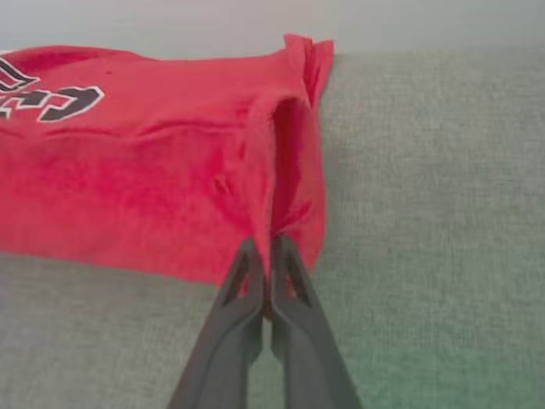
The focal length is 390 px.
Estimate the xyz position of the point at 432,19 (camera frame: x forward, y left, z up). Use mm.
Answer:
(344, -145, 168)

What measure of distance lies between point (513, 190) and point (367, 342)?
97 millimetres

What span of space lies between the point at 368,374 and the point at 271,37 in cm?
31.7

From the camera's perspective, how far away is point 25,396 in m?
0.159

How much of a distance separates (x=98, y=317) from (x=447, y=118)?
197 millimetres

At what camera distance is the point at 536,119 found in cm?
19.6

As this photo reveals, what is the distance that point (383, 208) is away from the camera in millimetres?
180

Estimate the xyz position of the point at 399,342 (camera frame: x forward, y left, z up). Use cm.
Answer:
(15.0, -4.8, -5.2)

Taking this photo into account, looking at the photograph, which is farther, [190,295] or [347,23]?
[347,23]

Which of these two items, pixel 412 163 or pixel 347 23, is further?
pixel 347 23

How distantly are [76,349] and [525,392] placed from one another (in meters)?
0.173

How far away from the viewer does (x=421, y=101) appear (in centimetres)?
21.2

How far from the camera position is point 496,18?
33.8 cm

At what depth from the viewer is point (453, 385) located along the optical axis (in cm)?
14.1

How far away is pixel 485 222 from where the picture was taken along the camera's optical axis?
6.73 inches

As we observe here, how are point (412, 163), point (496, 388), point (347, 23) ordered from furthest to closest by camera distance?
point (347, 23) → point (412, 163) → point (496, 388)

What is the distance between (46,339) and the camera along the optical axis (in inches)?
6.68
